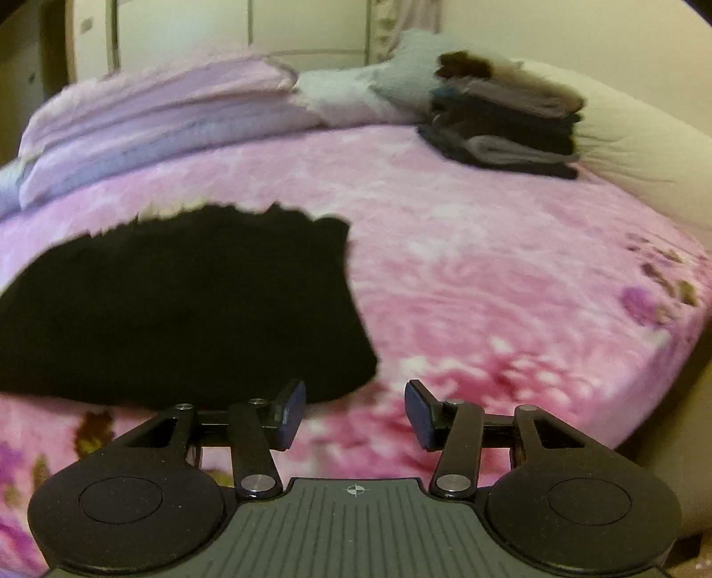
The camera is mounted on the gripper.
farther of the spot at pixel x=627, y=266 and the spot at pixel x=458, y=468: spot at pixel x=627, y=266
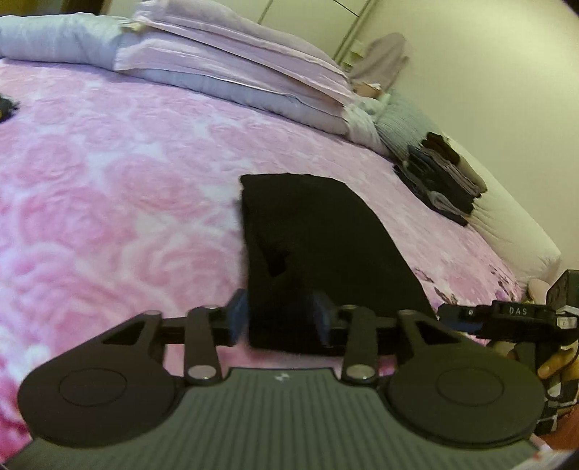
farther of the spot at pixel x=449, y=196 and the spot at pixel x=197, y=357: spot at pixel x=449, y=196
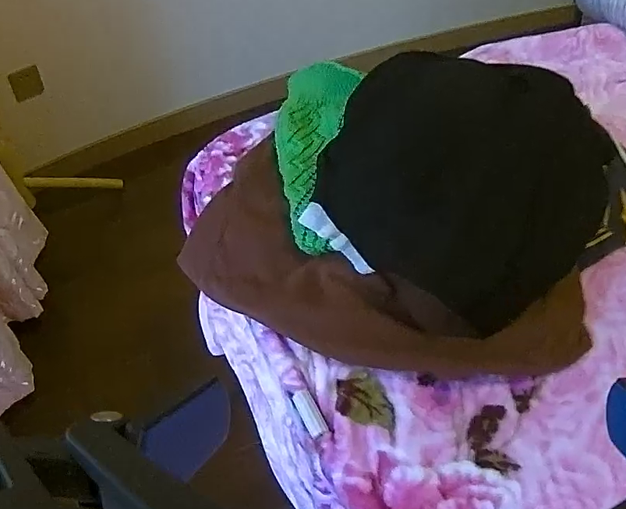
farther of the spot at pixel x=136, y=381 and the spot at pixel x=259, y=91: spot at pixel x=259, y=91
